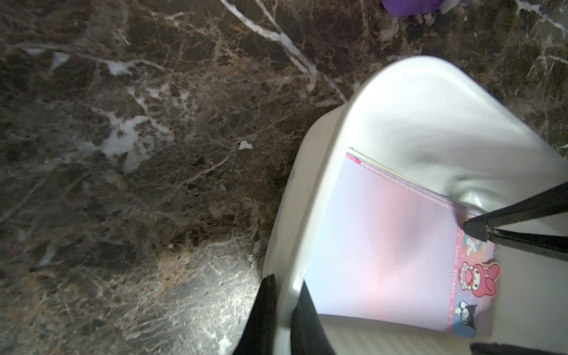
depth reading for the point at (136, 332) (cm): 11.1
the point at (171, 30) depth (from camera) (cm): 11.2
camera depth of the point at (454, 107) (cm): 9.6
depth of the point at (244, 201) (cm): 13.0
